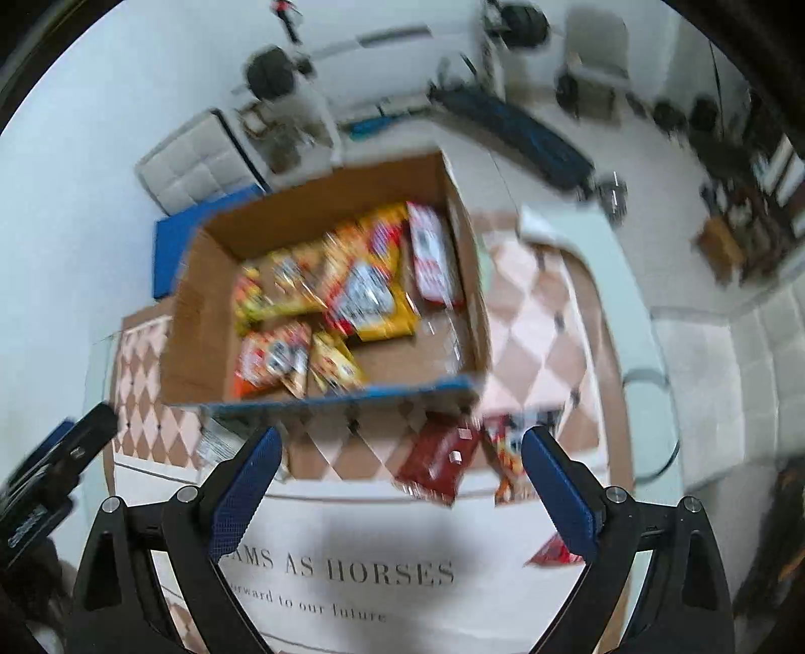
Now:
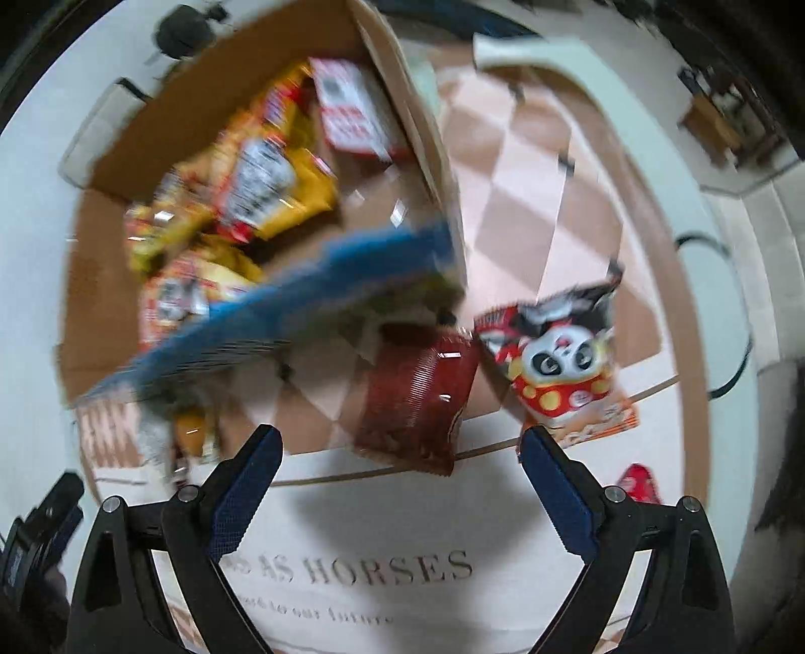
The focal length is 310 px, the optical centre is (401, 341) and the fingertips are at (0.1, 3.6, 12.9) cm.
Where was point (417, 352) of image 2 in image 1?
[445, 430]
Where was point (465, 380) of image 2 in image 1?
[471, 449]
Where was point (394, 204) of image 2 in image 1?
[449, 337]
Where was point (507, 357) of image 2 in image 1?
[497, 439]
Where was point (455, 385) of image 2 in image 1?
[465, 451]
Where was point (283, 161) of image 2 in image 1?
[386, 291]
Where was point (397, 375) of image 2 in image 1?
[430, 441]
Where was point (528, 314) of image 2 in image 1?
[514, 418]
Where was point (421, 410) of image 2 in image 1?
[441, 464]
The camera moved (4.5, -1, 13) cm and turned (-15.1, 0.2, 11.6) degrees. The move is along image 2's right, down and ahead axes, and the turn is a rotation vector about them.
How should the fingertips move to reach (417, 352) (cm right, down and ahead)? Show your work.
Match in image 1: (445, 430)
Lens distortion: too large to triangulate
Estimated depth ≈ 19.5 cm
Right of the camera = (x - centre x) * depth / focal length = (417 - 401) * 19.5 / 310 = 1.0 cm
Down from the camera = (y - centre y) * depth / focal length = (352 - 341) * 19.5 / 310 = 0.7 cm
Offset = (right, down, depth) - fingertips = (1.0, 0.7, 19.5) - (0.1, 3.6, 12.9) = (0.9, -2.9, 6.6) cm
Would closing now pinch that exact spot? no
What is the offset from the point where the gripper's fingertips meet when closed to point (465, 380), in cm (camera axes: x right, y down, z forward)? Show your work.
Match in image 1: (471, 449)
Lens distortion: too large to triangulate
Estimated depth ≈ 18.8 cm
Right of the camera = (x - centre x) * depth / focal length = (465 - 401) * 18.8 / 310 = 3.9 cm
Down from the camera = (y - centre y) * depth / focal length = (380 - 341) * 18.8 / 310 = 2.4 cm
Offset = (right, down, depth) - fingertips = (3.9, 2.4, 18.8) - (0.1, 3.6, 12.9) = (3.8, -1.2, 5.9) cm
Would closing now pinch that exact spot? no
